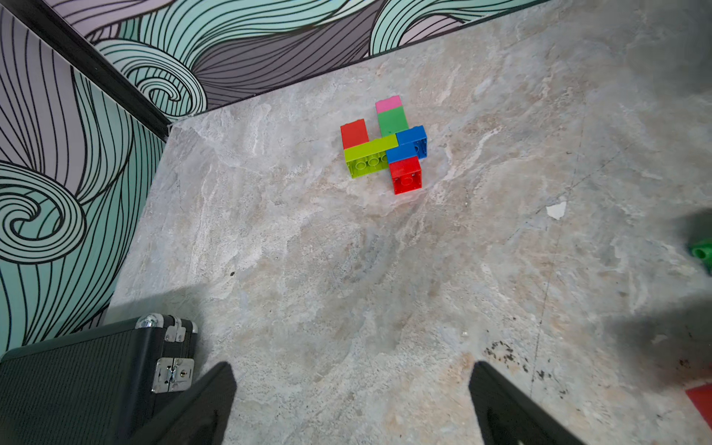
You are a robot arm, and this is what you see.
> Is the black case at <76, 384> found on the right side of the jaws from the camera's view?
No
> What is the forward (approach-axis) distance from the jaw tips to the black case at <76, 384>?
Around 8 cm to go.
